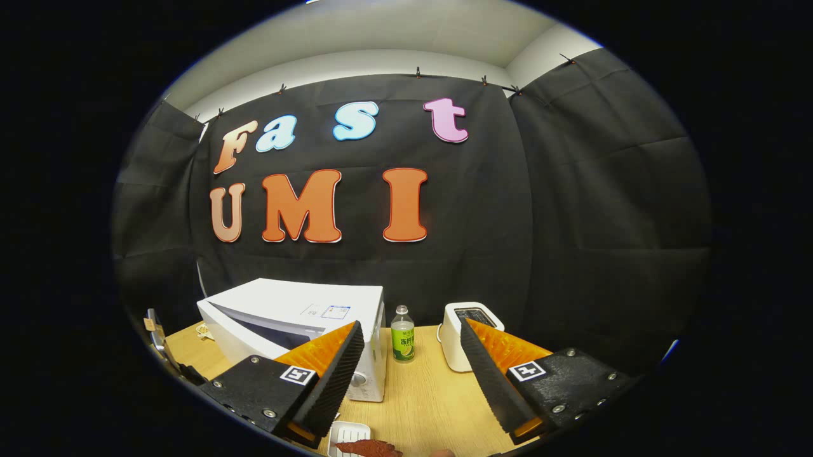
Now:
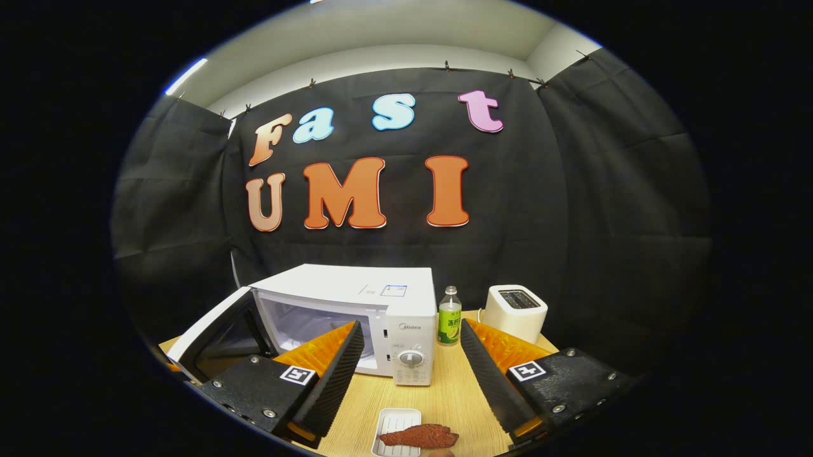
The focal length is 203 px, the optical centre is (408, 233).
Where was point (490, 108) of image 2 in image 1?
[456, 116]
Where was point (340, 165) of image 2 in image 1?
[298, 177]
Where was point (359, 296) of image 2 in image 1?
[301, 317]
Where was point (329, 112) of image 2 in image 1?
[292, 120]
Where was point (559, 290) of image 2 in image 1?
[524, 305]
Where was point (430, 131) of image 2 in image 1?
[391, 142]
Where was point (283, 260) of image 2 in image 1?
[243, 272]
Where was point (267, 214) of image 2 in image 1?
[228, 225]
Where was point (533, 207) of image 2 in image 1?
[496, 220]
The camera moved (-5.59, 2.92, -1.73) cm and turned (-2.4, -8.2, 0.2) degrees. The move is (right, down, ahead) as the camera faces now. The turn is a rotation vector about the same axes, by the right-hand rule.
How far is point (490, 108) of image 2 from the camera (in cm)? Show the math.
Match in image 1: (456, 116)
Lens distortion: too large to triangulate
Depth by eye ≈ 68.1 cm
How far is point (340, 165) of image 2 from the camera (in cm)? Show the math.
Match in image 1: (298, 177)
Lens distortion: too large to triangulate
Depth by eye ≈ 73.8 cm
